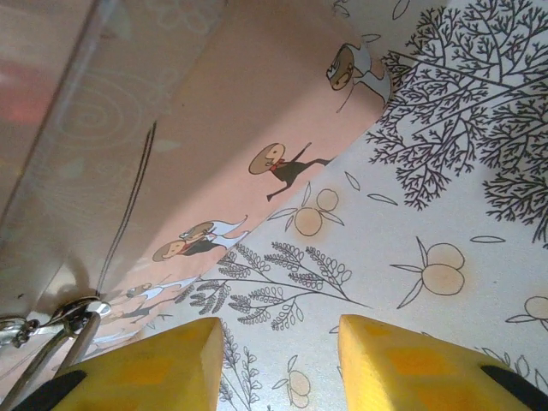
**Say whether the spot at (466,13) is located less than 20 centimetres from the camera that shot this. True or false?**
True

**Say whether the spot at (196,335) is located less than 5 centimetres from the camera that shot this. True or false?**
False

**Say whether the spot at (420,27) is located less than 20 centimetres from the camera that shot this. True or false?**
True

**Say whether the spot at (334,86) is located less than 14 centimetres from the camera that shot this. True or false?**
True

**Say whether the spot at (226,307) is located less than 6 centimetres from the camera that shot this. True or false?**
False

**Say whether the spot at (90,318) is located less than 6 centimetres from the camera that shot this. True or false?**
False

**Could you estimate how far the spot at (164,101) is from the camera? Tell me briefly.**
The depth of the spot at (164,101) is 6.2 centimetres.

